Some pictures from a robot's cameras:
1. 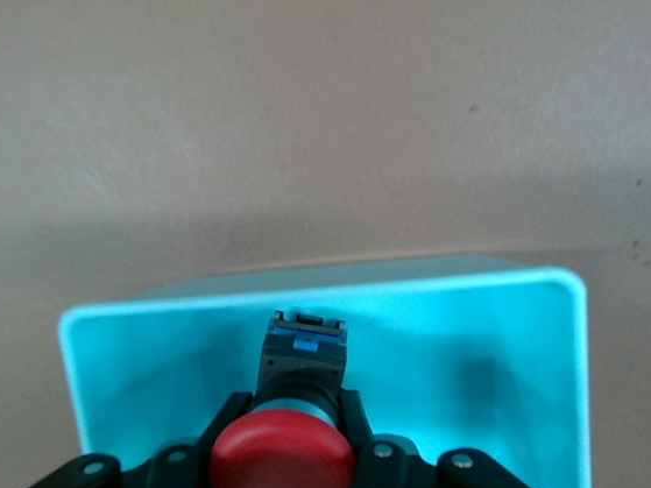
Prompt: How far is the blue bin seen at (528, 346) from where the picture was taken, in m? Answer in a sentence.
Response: The camera is 0.147 m from the blue bin seen at (528, 346).

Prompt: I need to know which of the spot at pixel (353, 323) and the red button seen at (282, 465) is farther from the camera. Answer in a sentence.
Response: The spot at pixel (353, 323) is further away.

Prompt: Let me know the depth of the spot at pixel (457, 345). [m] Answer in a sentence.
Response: The camera is 0.183 m from the spot at pixel (457, 345).

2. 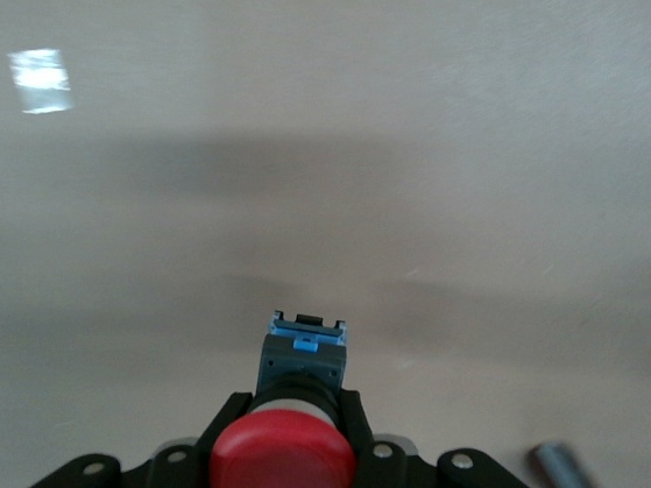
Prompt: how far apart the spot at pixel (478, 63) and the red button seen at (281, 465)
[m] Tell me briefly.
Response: Estimated: 0.186 m.

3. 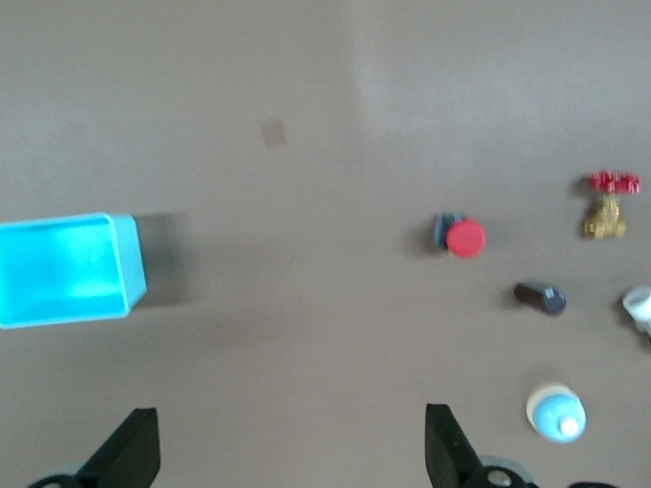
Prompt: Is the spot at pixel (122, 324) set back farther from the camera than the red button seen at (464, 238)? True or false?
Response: true

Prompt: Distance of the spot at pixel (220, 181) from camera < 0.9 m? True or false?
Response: true

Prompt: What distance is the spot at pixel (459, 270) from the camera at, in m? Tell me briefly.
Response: Somewhere near 0.536 m.

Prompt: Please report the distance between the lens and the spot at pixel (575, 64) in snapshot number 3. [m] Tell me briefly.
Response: 0.497 m, roughly.

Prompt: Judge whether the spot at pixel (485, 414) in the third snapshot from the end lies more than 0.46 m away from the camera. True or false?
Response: false

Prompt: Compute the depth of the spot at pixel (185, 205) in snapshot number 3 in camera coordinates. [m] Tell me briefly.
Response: Roughly 0.523 m from the viewpoint.

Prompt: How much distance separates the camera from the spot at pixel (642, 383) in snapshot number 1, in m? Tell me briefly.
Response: Looks like 0.180 m.

